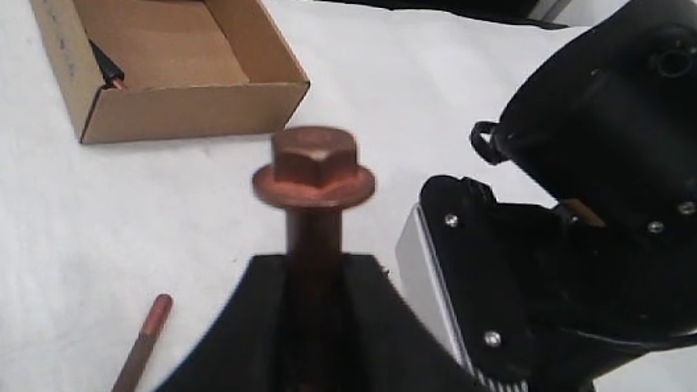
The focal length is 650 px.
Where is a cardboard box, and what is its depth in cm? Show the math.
Location: (211, 67)
Endpoints: (43, 36), (272, 22)
Size in pixels = √((272 − 43)² + (36 − 22)²) = 229 px
Actual size ≈ 15.6 cm
Distance from the camera = focal length × actual size / size in pixels = 650 × 15.6 / 229 = 44.3 cm
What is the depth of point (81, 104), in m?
0.382
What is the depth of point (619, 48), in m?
0.202
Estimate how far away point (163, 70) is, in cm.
46.4
